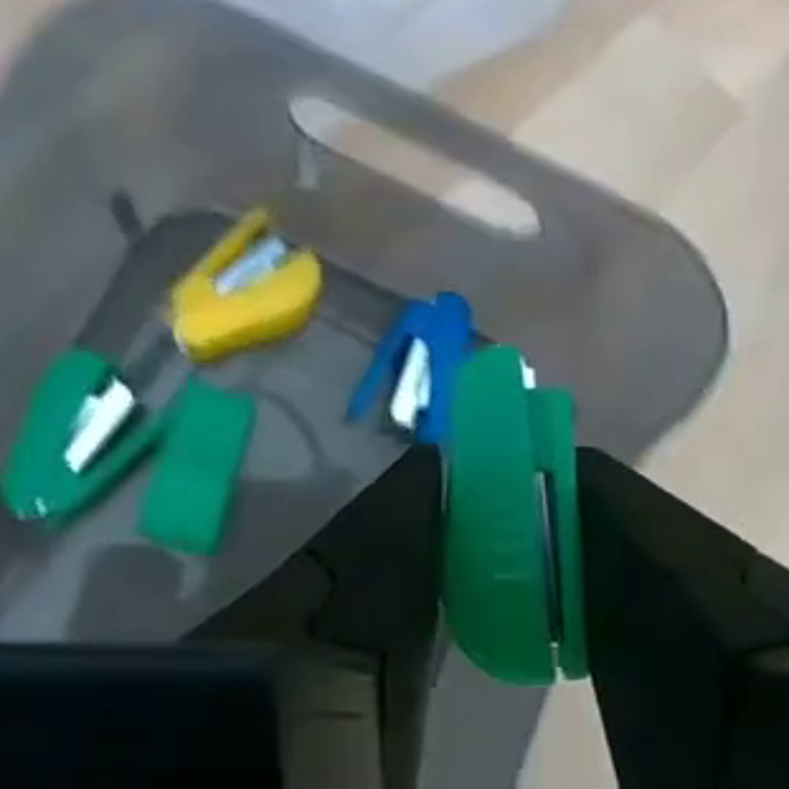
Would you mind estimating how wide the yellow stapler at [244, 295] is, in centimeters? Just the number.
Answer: 3.7
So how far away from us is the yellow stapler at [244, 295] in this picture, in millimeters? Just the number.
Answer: 203
